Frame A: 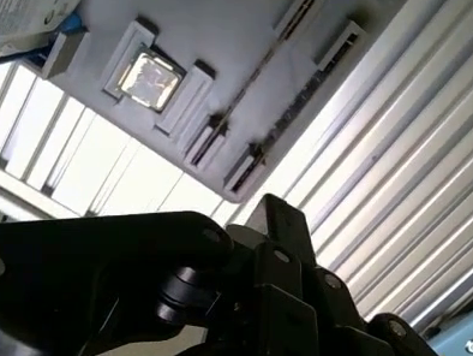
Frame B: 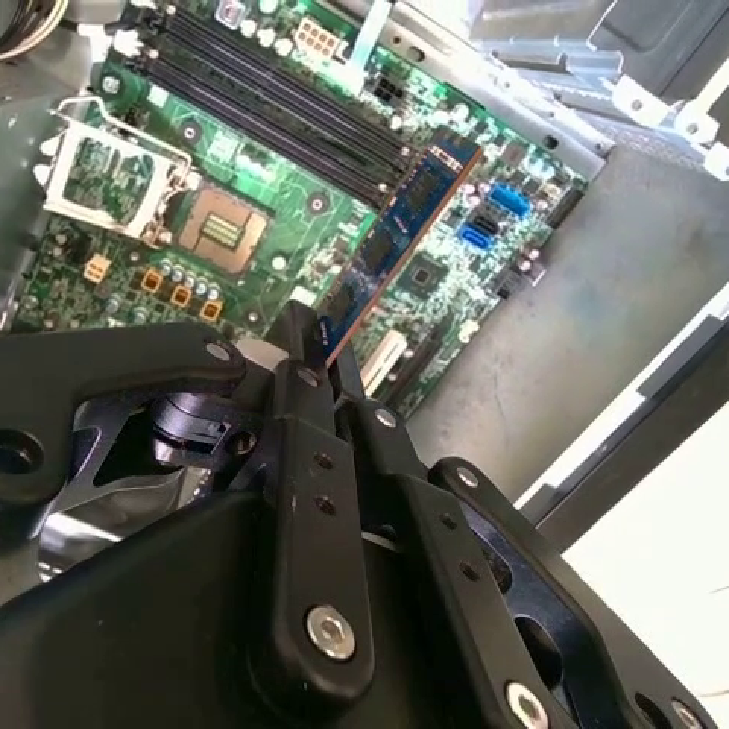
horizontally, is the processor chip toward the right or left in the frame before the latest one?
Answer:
left
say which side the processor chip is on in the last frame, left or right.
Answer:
left
